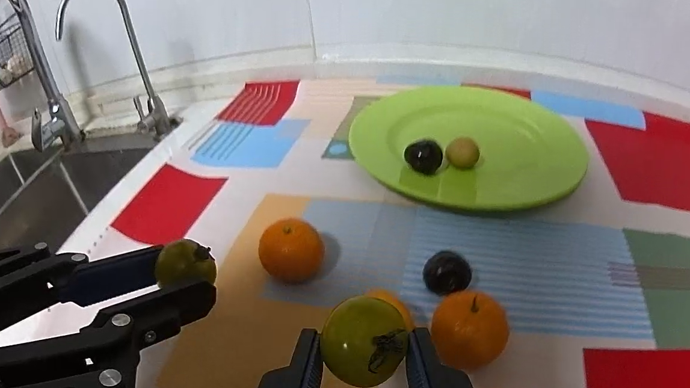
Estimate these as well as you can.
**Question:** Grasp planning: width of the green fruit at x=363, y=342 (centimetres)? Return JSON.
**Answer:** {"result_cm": 2.7}

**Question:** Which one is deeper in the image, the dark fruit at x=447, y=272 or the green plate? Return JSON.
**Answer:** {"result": "green plate"}

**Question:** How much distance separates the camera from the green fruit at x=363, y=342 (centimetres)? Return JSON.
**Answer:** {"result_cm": 10.8}

